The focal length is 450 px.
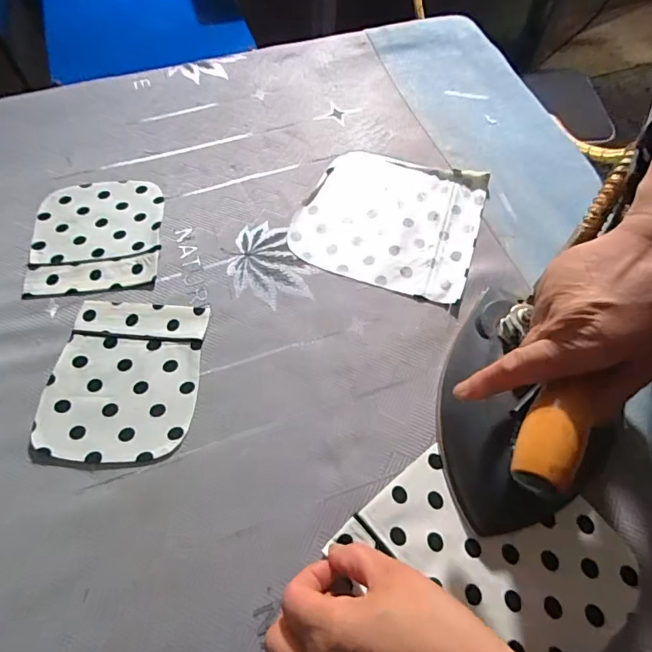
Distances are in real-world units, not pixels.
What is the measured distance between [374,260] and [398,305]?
0.053 m

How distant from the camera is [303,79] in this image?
55.8cm

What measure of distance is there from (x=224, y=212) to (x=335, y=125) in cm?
17.4

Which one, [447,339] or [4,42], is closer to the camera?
[447,339]

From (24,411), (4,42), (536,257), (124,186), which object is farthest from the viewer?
(4,42)

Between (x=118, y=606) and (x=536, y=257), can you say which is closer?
(x=118, y=606)

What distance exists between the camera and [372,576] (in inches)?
10.26

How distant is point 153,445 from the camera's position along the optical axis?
0.342 meters

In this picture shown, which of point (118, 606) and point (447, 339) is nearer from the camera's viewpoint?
point (118, 606)

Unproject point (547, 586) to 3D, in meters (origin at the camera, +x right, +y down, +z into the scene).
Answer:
(0.149, 0.175, 0.302)

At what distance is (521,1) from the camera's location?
1.430m

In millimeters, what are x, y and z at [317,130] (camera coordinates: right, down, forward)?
(-10, -226, 518)

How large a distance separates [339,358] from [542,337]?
166 millimetres

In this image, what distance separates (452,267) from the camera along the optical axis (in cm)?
42.2

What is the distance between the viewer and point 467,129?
0.508 m

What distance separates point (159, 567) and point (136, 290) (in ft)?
0.761

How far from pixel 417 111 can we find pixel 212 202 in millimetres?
265

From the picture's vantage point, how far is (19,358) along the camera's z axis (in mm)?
376

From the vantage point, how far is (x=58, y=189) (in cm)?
46.9

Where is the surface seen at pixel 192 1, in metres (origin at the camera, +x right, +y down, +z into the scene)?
(-0.304, -0.738, 1.021)

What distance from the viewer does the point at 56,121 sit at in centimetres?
51.9

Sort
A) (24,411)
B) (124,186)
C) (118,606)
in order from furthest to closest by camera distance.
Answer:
(124,186) → (24,411) → (118,606)

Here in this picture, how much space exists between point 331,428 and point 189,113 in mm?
408
